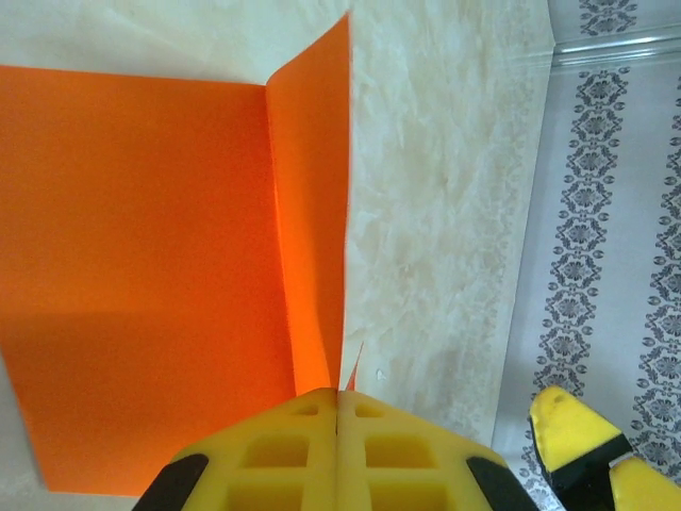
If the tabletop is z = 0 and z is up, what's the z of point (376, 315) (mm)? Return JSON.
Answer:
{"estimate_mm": 0}
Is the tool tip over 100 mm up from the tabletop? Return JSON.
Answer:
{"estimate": false}
